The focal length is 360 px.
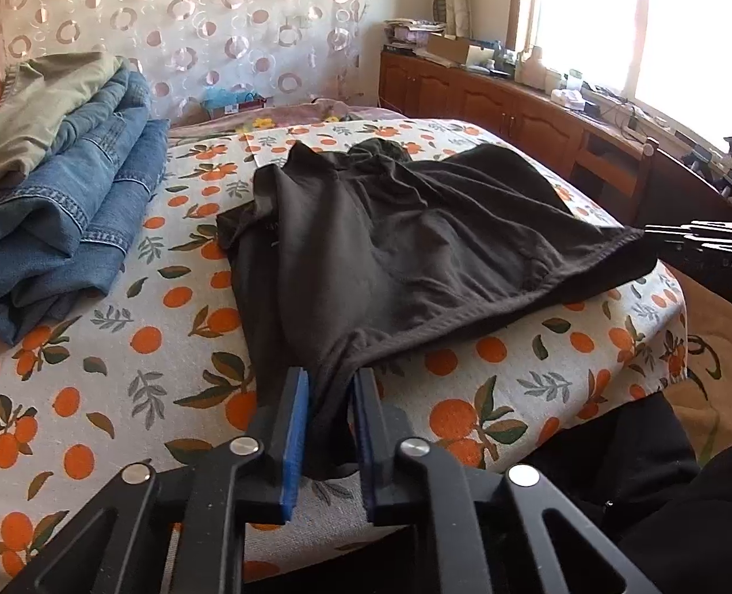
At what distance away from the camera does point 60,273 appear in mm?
180

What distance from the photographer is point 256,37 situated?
1584 mm

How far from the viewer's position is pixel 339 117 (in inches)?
52.15

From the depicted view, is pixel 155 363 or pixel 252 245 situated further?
pixel 252 245

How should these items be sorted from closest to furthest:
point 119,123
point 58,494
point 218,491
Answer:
1. point 218,491
2. point 58,494
3. point 119,123

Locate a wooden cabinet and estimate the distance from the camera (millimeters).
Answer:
[507, 106], 1408 millimeters

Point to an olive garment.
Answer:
[35, 121]

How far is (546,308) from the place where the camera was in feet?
0.818

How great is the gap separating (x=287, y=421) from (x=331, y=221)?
17.9cm

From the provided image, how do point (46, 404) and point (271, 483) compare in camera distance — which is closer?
point (271, 483)

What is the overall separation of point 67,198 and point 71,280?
5.9 centimetres

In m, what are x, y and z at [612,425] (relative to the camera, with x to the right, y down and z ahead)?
(0.203, 0.103, 0.225)

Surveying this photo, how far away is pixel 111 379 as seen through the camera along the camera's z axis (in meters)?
0.167

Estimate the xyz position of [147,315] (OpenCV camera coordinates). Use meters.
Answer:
(-0.144, 0.013, 0.204)

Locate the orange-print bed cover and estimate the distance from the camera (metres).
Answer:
[138,368], 0.176 metres

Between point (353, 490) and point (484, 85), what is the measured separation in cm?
183.9

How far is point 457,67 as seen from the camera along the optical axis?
5.181 ft

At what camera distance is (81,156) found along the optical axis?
0.614ft

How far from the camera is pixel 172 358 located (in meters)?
0.185

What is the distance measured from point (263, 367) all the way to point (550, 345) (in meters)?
0.186
